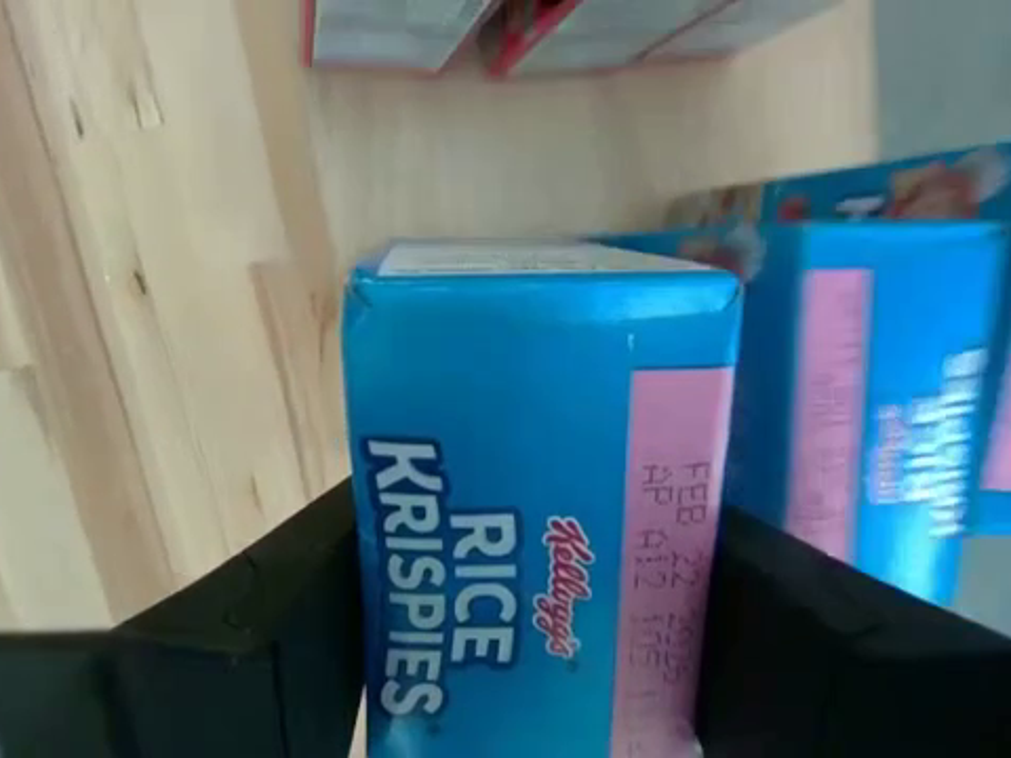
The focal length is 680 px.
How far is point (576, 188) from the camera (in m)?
0.221
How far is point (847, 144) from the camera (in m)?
0.241
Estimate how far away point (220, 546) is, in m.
0.366
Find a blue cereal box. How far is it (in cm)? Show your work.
Pixel: (540, 354)
Edge pixels: (357, 500), (719, 500)
Span in the image = 719 − 357 = 362 px
Real span ≈ 3.9 cm
Depth = focal length × real span / span in the image = 680 × 3.9 / 362 = 7.3 cm
